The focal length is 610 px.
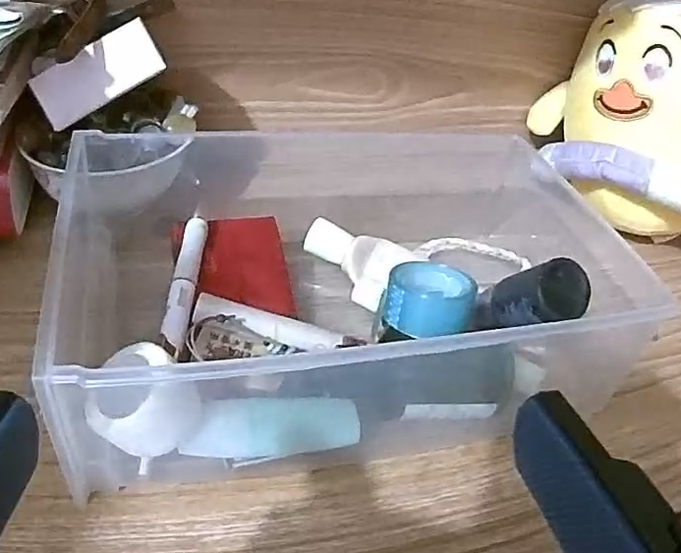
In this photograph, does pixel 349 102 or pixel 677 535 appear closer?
pixel 677 535

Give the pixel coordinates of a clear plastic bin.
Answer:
(602, 232)

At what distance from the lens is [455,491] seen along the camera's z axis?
24.2 cm

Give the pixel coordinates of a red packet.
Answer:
(244,256)

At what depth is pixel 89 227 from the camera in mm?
282

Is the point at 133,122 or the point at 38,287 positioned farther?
the point at 133,122

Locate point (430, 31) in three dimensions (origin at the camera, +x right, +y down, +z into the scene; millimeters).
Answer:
(69, -177, 414)

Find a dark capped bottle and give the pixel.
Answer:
(539, 291)

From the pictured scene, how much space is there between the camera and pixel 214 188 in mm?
314

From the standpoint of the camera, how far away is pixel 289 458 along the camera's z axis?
22.9cm

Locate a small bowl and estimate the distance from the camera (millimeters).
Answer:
[119,182], 297 millimeters

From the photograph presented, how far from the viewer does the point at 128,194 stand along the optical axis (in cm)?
30.3

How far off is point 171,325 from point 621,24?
14.05 inches

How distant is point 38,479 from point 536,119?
1.427 feet

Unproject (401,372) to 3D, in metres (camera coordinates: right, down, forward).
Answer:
(0.021, 0.033, 0.205)

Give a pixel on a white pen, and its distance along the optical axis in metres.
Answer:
(185, 271), 0.274 metres

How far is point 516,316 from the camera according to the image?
23.8 centimetres

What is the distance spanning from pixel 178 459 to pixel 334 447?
0.061 m

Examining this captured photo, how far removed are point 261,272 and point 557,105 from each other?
301mm

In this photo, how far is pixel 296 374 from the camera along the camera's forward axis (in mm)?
190

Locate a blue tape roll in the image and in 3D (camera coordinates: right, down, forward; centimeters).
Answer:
(430,296), at (3.7, 0.8, 24.6)

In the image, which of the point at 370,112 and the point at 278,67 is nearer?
the point at 278,67

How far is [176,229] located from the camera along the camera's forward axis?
31.2cm
